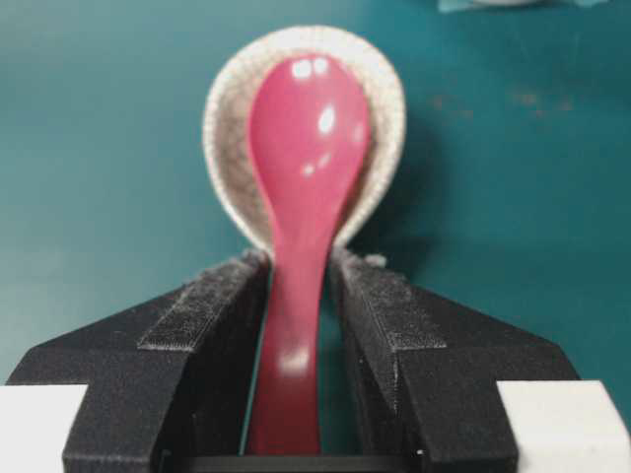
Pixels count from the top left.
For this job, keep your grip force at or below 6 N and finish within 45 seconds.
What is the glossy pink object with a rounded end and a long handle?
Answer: A pink spoon
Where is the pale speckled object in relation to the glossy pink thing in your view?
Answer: The pale speckled object is under the pink spoon.
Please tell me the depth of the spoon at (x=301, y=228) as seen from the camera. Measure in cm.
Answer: Roughly 18.6 cm
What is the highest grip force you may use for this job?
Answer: 6 N
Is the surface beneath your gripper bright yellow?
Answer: No, the surface is dark teal.
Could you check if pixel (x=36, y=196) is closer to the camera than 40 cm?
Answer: Yes
